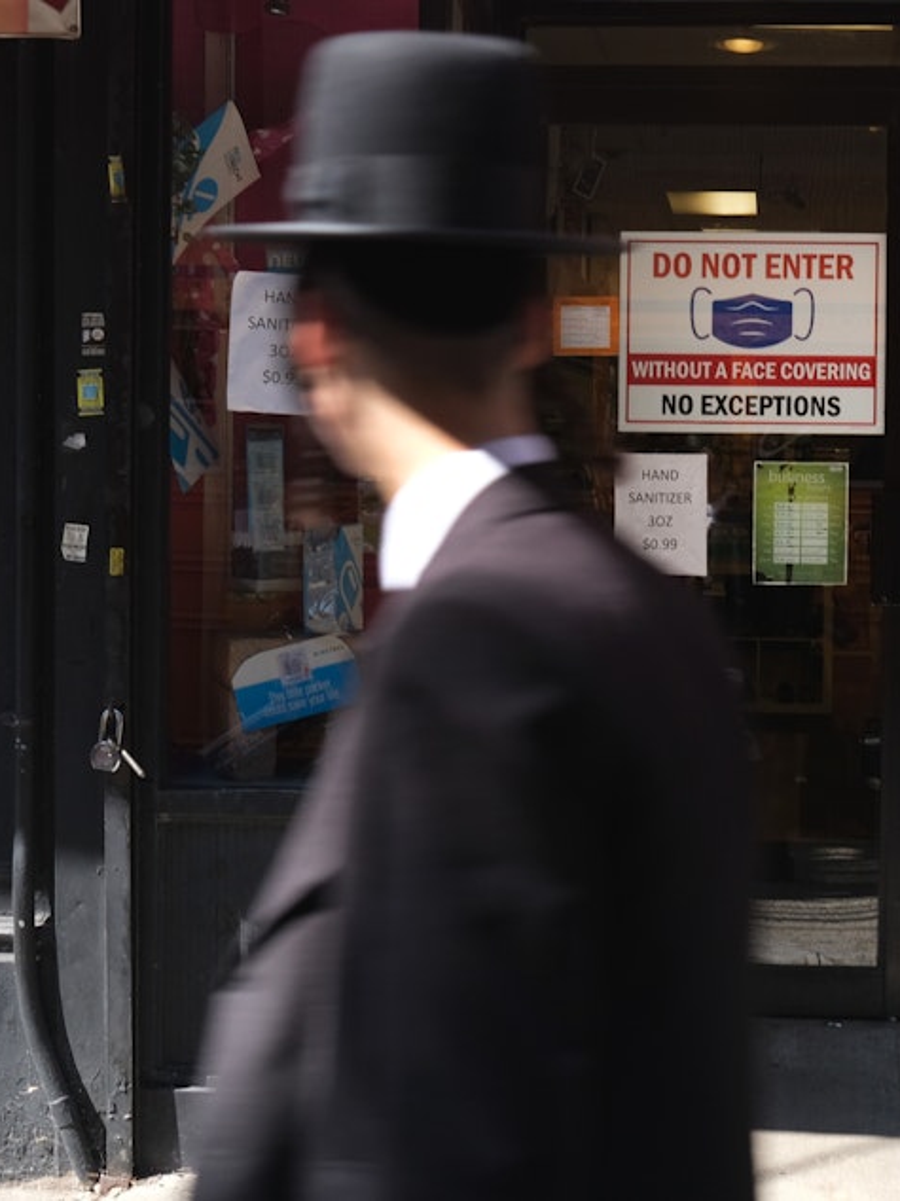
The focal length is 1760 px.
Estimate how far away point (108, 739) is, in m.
4.160
